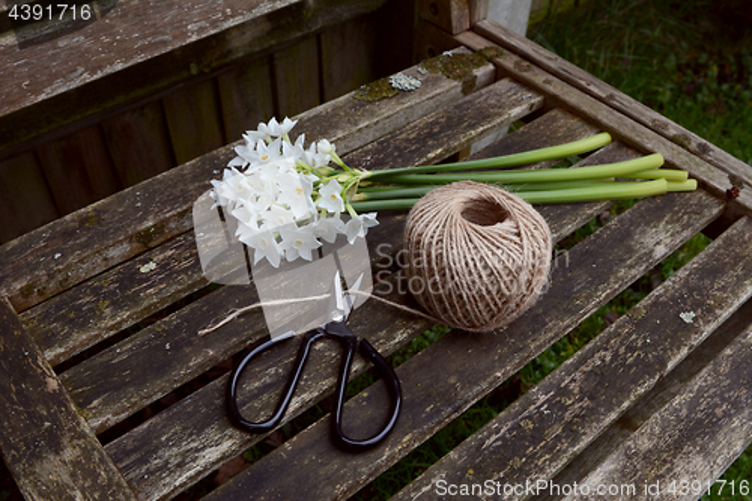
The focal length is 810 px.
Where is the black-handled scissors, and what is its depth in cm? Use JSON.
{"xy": [342, 381], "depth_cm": 49.5}
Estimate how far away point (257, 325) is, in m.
0.53
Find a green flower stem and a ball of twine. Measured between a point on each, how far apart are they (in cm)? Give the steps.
Green flower stem: pixel (548, 194), depth ≈ 59.0 cm
Ball of twine: pixel (476, 255), depth ≈ 47.9 cm
Gap in the image plane ≈ 7.9 cm
Depth gap = 59.0 - 47.9 = 11.1 cm
Straight-line distance = √(gap in the image plane² + depth gap²) = √(7.9² + 11.1²) = 13.6 cm
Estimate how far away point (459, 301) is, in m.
0.49
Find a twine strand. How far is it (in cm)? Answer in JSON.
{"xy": [301, 300], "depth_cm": 53.7}
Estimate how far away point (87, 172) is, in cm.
77.8
